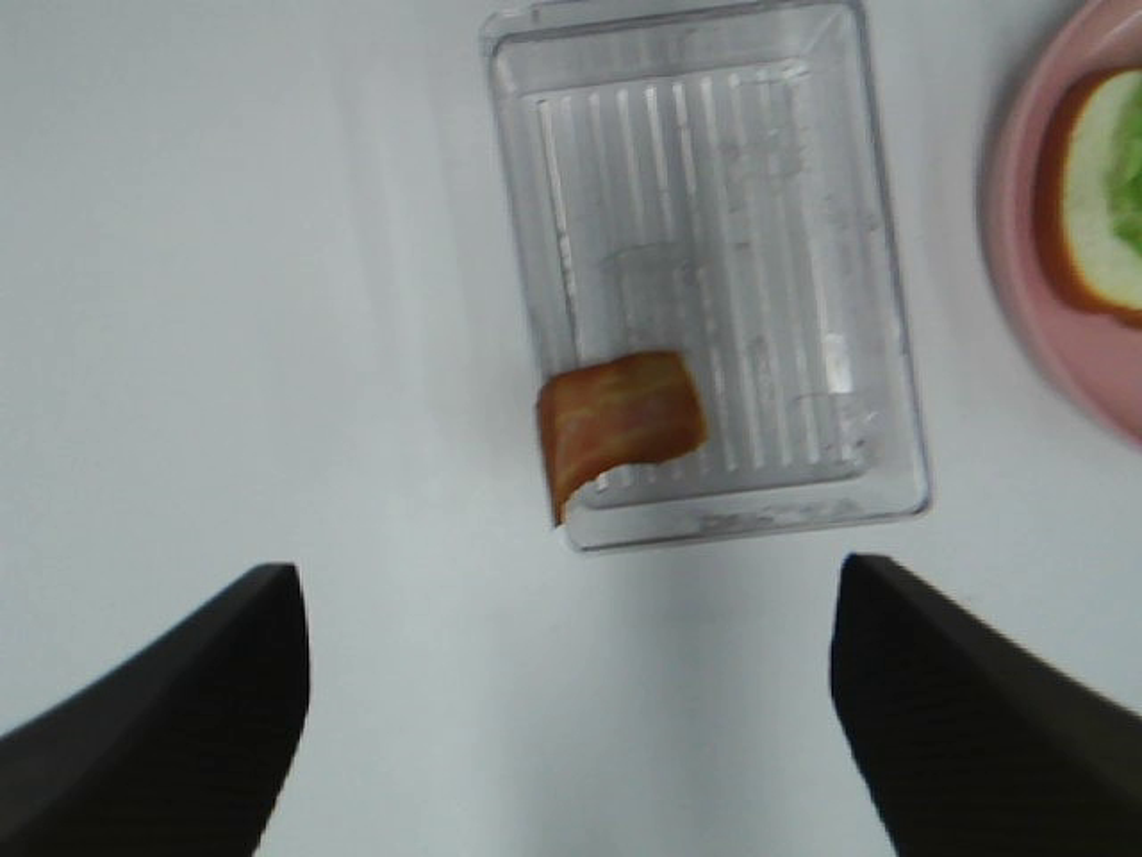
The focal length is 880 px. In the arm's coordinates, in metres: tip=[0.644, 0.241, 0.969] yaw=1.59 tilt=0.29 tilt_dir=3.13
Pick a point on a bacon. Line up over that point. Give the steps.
Bacon: pixel (628, 409)
Going straight down, the gripper lands at: (551, 429)
Error right in the image ≈ 0.032 m
Error up in the image ≈ 0.006 m
Image right, in the arm's axes = (cos(yaw), sin(yaw)) = (cos(1.59), sin(1.59)) = (-0.019, 1.000)
Image up, in the arm's axes = (-sin(yaw), cos(yaw)) = (-1.000, -0.019)
Move = error right · image right + error up · image up = 0.032 · (-0.019, 1.000) + 0.006 · (-1.000, -0.019) = (-0.007, 0.032) m
New position = tip + move = (0.644, 0.241) + (-0.007, 0.032) = (0.637, 0.273) m
Length of the move = √((-0.007)² + 0.032²) = 0.033 m
Lined up before moving (within 0.02 m)? 0.033 ≥ 0.02, so no
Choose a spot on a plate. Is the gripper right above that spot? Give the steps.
Plate: pixel (1092, 356)
Going straight down, the gripper lands at: (551, 429)
Error right in the image ≈ 0.215 m
Error up in the image ≈ 0.031 m
Image right, in the arm's axes = (cos(yaw), sin(yaw)) = (cos(1.59), sin(1.59)) = (-0.019, 1.000)
Image up, in the arm's axes = (-sin(yaw), cos(yaw)) = (-1.000, -0.019)
Move = error right · image right + error up · image up = 0.215 · (-0.019, 1.000) + 0.031 · (-1.000, -0.019) = (-0.035, 0.214) m
New position = tip + move = (0.644, 0.241) + (-0.035, 0.214) = (0.609, 0.455) m
Length of the move = √((-0.035)² + 0.214²) = 0.217 m
Lined up (within 0.02 m)? 0.217 ≥ 0.02, so no
